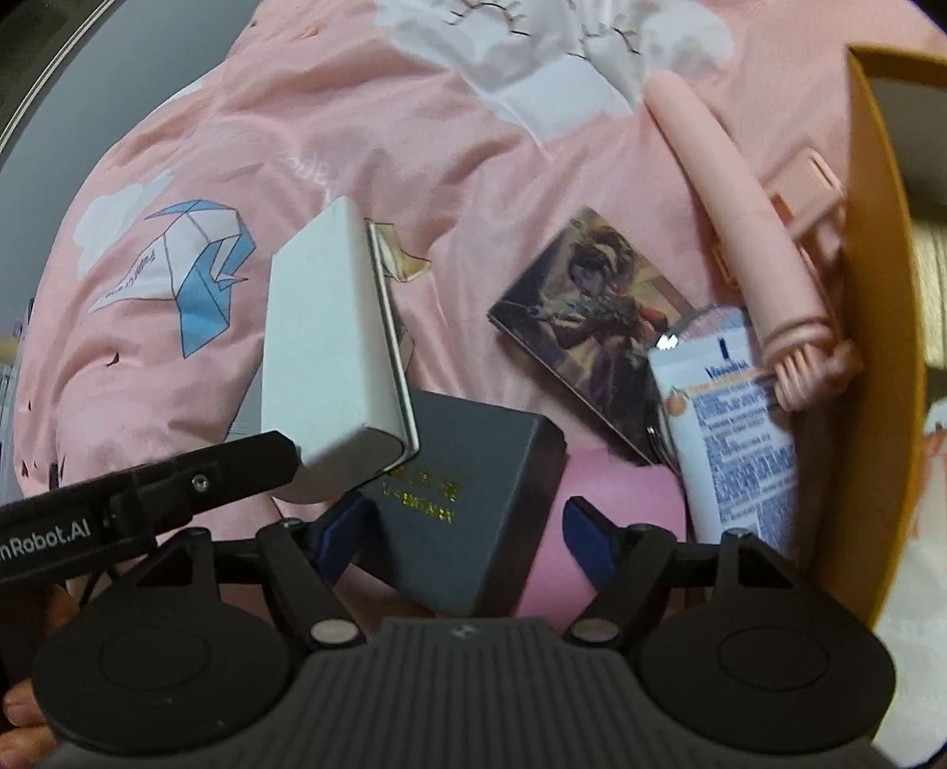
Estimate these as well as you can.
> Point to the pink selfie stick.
(746, 236)
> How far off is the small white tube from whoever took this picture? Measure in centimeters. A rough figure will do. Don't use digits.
Thirteen centimetres
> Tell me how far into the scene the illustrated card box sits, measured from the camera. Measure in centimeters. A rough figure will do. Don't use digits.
Fifteen centimetres
